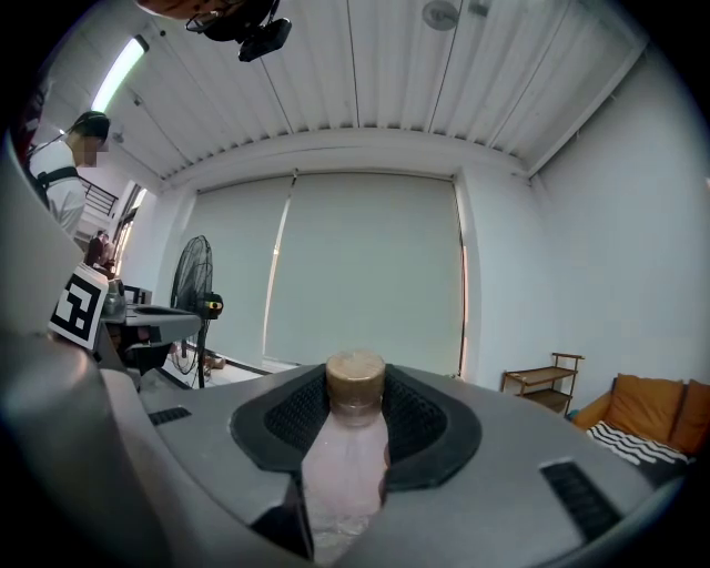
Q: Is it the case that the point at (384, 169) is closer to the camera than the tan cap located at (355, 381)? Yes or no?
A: No.
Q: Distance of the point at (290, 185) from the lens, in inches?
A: 66.1
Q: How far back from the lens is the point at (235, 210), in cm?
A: 169.3
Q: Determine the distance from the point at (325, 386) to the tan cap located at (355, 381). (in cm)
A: 2.3
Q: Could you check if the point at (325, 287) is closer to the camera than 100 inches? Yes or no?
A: Yes.
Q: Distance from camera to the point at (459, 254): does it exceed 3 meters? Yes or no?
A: No.
